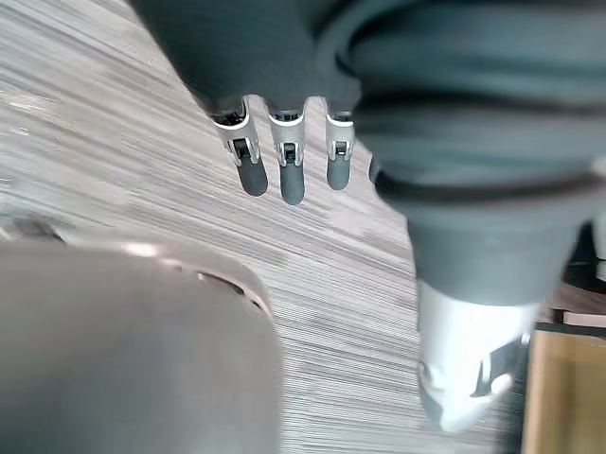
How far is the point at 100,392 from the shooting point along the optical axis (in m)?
0.136

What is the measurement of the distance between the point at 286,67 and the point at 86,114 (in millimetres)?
583

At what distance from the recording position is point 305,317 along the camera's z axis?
0.610 metres

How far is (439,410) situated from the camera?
104mm

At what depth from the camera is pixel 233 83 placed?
76mm

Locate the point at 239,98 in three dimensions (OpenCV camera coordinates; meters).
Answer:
(-0.021, -0.041, 0.085)

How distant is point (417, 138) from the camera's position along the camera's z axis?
56mm

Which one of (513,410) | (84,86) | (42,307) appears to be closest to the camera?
(42,307)

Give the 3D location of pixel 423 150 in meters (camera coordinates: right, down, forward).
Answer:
(0.023, -0.017, 0.057)

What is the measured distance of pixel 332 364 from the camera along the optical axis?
2.044ft

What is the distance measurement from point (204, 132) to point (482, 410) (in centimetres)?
60.2

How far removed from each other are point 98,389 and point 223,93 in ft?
0.487

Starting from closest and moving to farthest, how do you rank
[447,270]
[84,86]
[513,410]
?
[447,270]
[84,86]
[513,410]

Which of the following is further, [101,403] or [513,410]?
[513,410]

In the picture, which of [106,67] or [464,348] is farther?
[106,67]

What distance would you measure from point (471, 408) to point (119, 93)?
65.1 cm

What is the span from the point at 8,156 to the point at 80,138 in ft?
0.326

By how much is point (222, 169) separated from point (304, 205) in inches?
7.46

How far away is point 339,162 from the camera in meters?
0.160

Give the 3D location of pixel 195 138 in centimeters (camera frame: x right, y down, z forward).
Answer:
(-22.4, -18.9, 55.8)

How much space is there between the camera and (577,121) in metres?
0.043

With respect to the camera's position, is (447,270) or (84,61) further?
(84,61)

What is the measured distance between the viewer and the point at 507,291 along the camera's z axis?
66 mm
